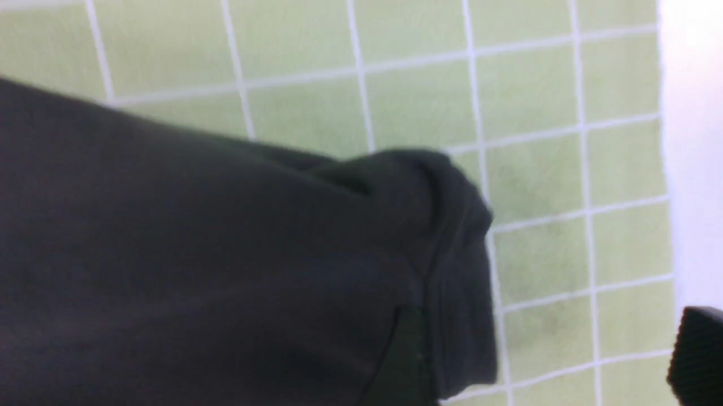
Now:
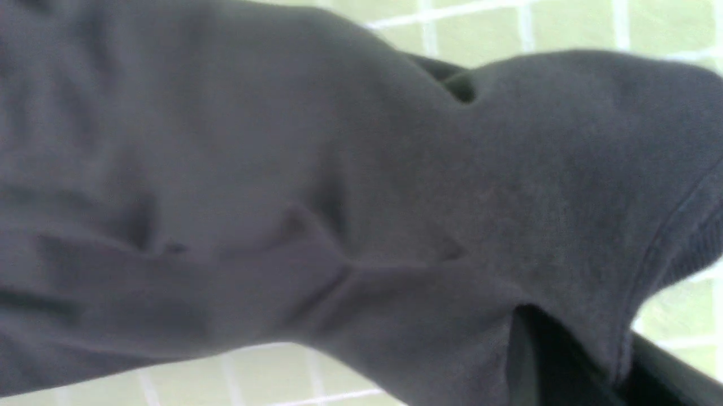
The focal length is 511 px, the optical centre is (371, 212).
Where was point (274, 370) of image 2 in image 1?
out of view
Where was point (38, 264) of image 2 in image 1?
out of view
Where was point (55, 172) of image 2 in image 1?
out of view
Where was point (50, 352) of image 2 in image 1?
out of view
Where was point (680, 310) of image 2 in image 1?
out of view
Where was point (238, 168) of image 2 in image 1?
out of view
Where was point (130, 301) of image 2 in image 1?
out of view
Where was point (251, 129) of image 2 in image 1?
out of view
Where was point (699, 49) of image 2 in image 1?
[571, 291]
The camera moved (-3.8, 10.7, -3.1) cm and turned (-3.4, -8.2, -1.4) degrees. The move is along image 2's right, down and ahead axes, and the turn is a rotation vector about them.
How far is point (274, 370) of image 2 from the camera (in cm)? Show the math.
In image 1: out of view, so can't triangulate
Depth ≈ 29.2 cm
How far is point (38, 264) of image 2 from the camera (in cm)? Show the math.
In image 1: out of view, so can't triangulate
Depth ≈ 26.2 cm
